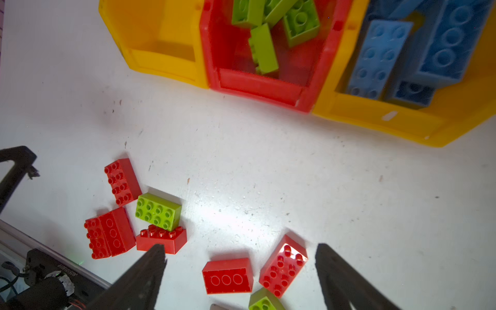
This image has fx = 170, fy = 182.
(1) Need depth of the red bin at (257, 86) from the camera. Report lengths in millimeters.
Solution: 188 mm
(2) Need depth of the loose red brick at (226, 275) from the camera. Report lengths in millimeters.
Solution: 229 mm
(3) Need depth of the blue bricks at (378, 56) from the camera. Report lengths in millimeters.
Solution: 161 mm
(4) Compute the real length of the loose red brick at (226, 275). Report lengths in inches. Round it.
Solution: 3 in
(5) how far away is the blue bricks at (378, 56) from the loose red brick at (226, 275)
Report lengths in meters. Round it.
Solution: 0.28 m
